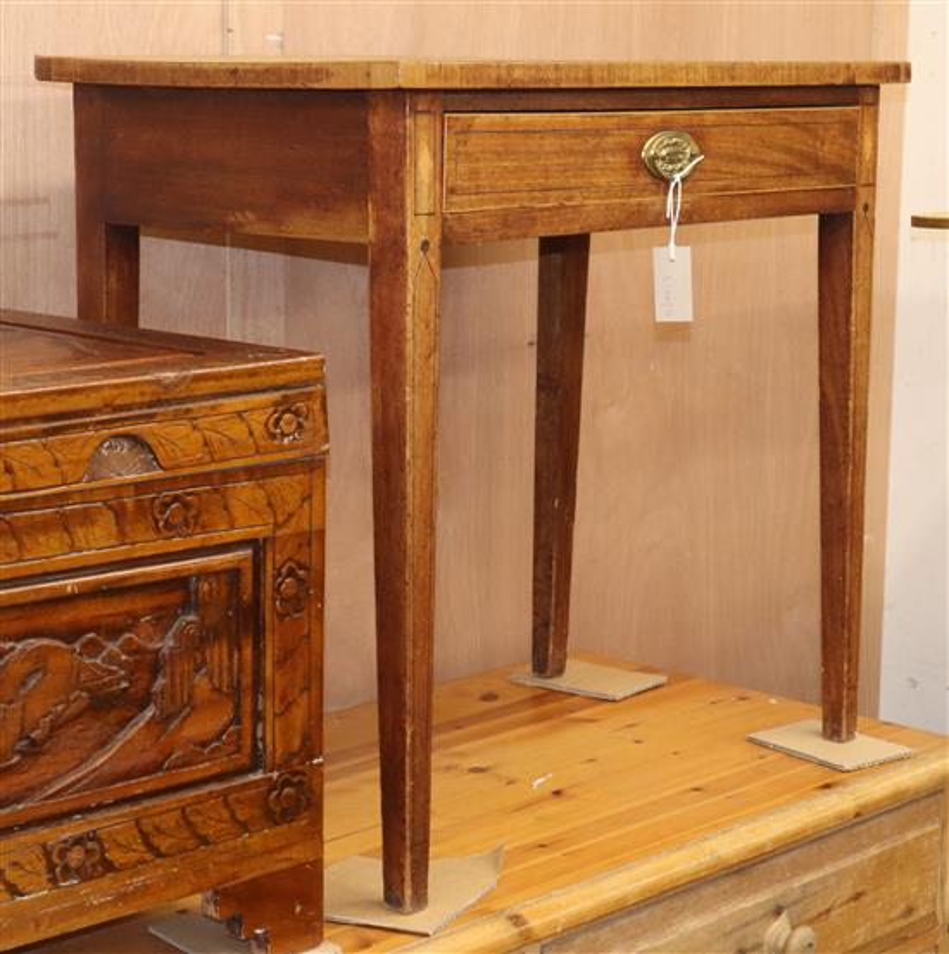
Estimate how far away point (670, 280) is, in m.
3.142
